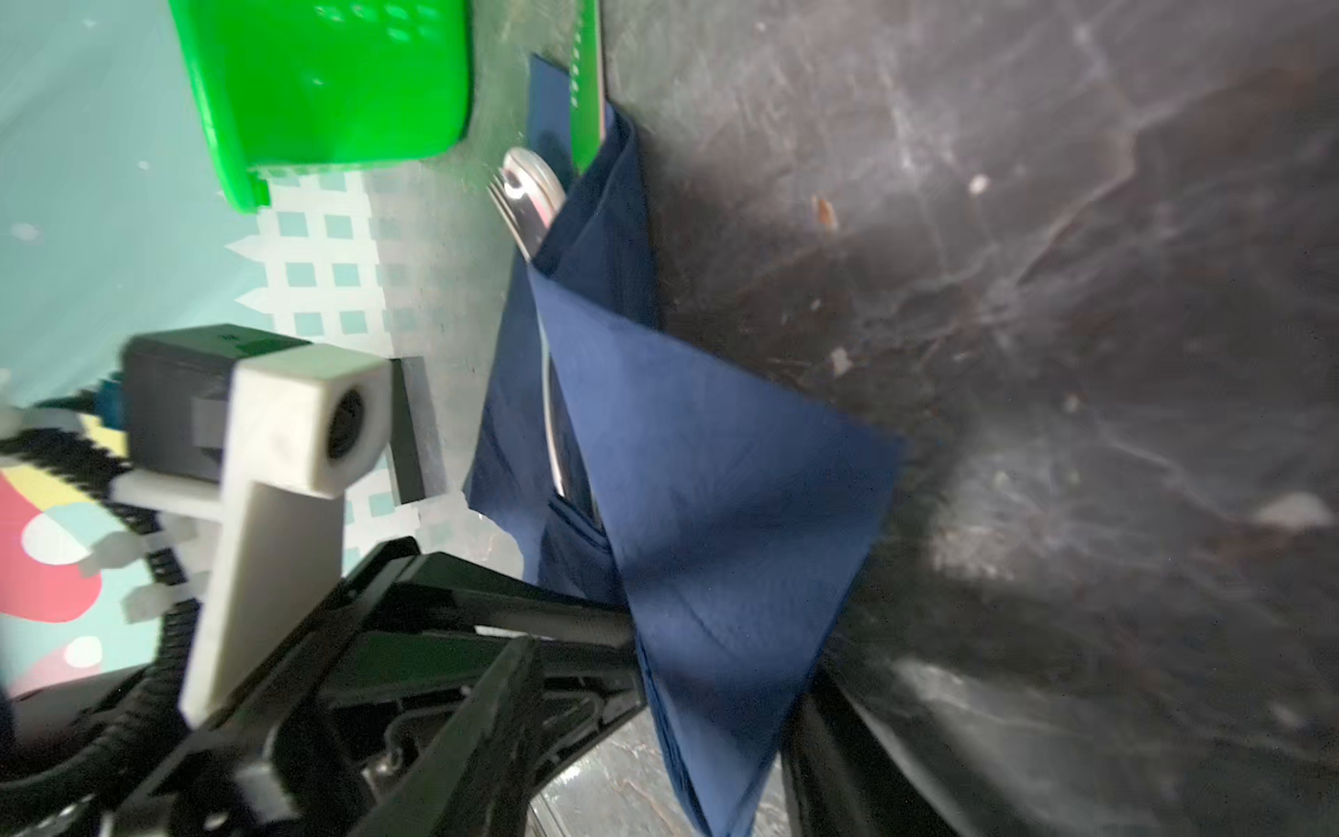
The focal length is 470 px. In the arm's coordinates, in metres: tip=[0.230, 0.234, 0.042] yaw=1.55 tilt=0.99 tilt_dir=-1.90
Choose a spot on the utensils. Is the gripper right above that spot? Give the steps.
Utensils: pixel (532, 199)
Spot straight below the gripper: (699, 643)
Error right in the image ≈ -0.084 m
Error up in the image ≈ 0.096 m
Image right, in the arm's axes = (cos(yaw), sin(yaw)) = (cos(1.55), sin(1.55)) = (0.021, 1.000)
Image up, in the arm's axes = (-sin(yaw), cos(yaw)) = (-1.000, 0.021)
Move = error right * image right + error up * image up = -0.084 * (0.021, 1.000) + 0.096 * (-1.000, 0.021) = (-0.098, -0.082) m
Goal = tip + move = (0.230, 0.234) + (-0.098, -0.082) = (0.132, 0.152) m
Distance to move = sqrt((-0.098)^2 + (-0.082)^2) = 0.128 m
Lined up (within 0.02 m)? 0.128 >= 0.02, so no
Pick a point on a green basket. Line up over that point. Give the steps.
Green basket: pixel (326, 88)
Spot straight below the gripper: (699, 643)
Error right in the image ≈ -0.170 m
Error up in the image ≈ 0.142 m
Image right, in the arm's axes = (cos(yaw), sin(yaw)) = (cos(1.55), sin(1.55)) = (0.021, 1.000)
Image up, in the arm's axes = (-sin(yaw), cos(yaw)) = (-1.000, 0.021)
Move = error right * image right + error up * image up = -0.170 * (0.021, 1.000) + 0.142 * (-1.000, 0.021) = (-0.146, -0.167) m
Goal = tip + move = (0.230, 0.234) + (-0.146, -0.167) = (0.084, 0.067) m
Distance to move = sqrt((-0.146)^2 + (-0.167)^2) = 0.222 m
Already lined up (within 0.02 m)? 0.222 >= 0.02, so no
